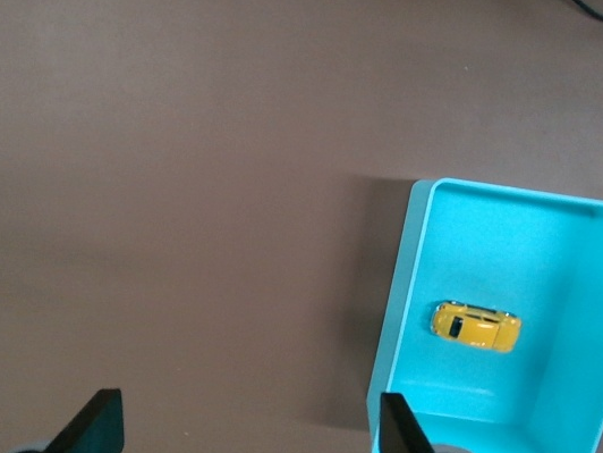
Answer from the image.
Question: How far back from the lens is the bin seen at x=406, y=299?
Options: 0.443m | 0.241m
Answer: 0.443m

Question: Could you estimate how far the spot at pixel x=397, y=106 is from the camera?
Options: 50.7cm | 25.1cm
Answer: 50.7cm

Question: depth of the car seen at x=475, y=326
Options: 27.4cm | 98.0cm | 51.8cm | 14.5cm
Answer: 51.8cm

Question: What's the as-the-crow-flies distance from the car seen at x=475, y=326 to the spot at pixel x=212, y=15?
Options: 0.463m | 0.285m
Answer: 0.463m

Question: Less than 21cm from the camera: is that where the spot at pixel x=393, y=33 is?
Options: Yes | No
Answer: No

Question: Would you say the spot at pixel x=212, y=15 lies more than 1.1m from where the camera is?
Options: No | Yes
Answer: No

